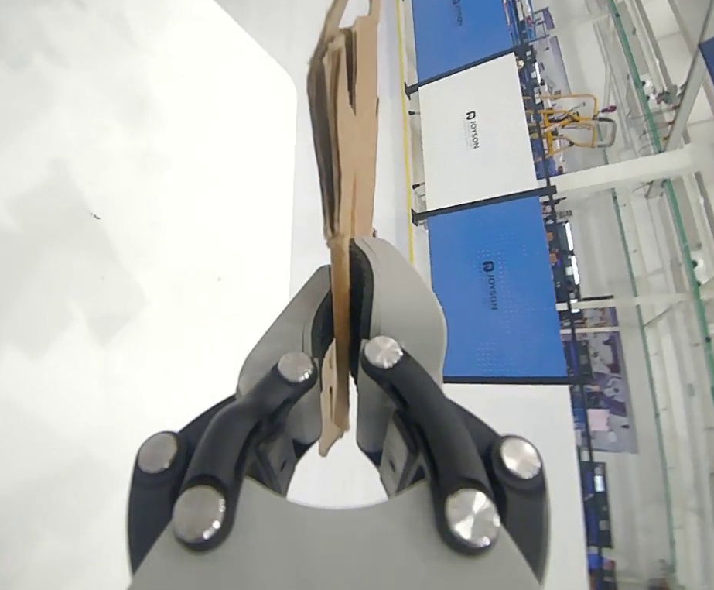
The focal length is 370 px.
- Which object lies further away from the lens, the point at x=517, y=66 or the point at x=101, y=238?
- The point at x=517, y=66.
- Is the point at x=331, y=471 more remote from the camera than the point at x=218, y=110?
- Yep.
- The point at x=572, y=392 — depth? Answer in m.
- 2.81 m.
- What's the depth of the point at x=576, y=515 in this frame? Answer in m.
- 2.63 m.
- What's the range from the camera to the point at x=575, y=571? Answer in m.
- 2.58 m.
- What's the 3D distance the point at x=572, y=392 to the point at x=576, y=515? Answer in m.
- 0.80 m.
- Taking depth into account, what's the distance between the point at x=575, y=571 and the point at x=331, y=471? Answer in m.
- 1.84 m.
